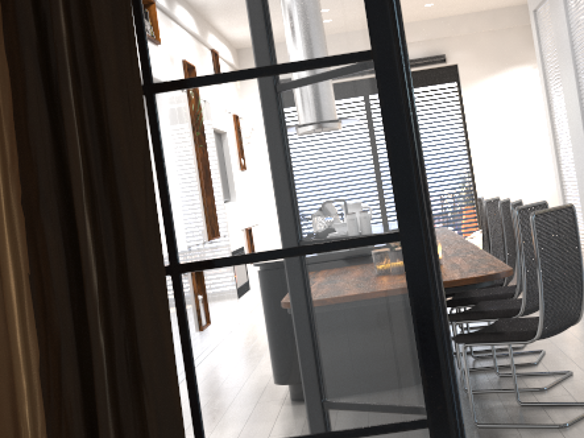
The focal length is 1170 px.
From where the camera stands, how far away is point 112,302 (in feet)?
9.81

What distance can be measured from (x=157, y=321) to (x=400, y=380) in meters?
0.76

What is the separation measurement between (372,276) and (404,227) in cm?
16

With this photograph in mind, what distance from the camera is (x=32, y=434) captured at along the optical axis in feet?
9.76

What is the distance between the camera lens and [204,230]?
130 inches

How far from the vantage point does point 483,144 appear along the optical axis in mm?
15649

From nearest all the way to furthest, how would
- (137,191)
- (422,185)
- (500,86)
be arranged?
(137,191)
(422,185)
(500,86)

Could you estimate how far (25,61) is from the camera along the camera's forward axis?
9.84 feet

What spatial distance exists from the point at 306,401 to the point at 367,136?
0.76 m

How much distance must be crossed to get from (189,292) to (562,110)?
7.94 meters

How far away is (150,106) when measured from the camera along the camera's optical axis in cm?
330

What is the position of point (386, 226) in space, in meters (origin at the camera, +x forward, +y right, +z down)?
(3.27, 0.27, 0.02)

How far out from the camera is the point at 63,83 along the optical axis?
2941mm

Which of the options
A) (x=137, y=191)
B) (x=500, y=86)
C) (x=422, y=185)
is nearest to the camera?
(x=137, y=191)

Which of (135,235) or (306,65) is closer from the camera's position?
(135,235)

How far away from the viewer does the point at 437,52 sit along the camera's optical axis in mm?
15656

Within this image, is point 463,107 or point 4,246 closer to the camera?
point 4,246

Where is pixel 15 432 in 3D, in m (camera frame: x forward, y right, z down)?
(3.05, -0.71, 0.54)

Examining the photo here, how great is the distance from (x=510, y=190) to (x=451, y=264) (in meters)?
9.93

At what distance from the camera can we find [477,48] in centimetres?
1562

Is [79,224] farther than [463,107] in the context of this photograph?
No

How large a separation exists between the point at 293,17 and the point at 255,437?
3.87ft

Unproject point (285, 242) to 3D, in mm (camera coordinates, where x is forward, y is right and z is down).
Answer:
(3288, -18, 64)
